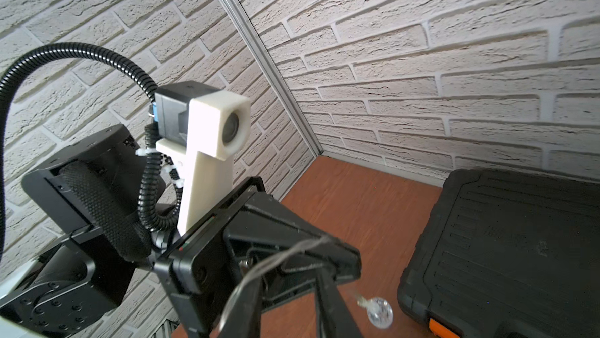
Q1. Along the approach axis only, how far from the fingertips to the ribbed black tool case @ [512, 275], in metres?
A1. Around 0.140 m

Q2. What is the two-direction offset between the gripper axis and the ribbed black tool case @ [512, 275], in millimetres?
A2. Right by 292 mm, down by 177 mm

